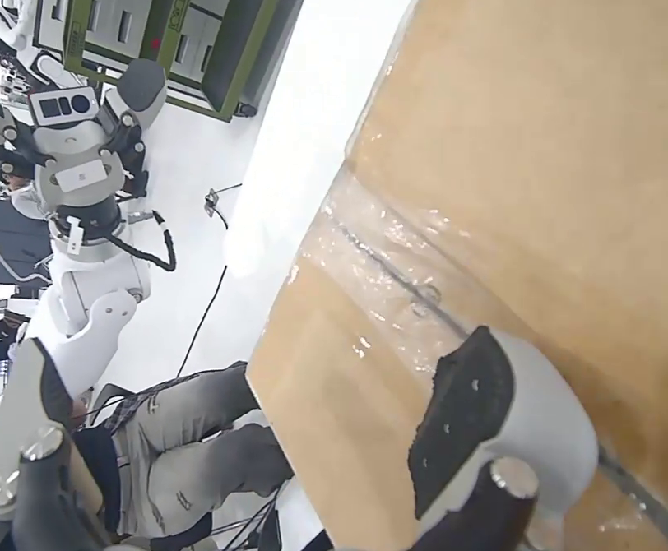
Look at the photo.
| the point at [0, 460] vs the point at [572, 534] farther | the point at [572, 534] |
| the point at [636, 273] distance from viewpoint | 101 millimeters |
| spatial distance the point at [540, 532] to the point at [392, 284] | 95 millimeters |
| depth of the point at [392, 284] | 155 millimeters |
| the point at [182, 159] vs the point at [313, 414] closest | the point at [313, 414] |
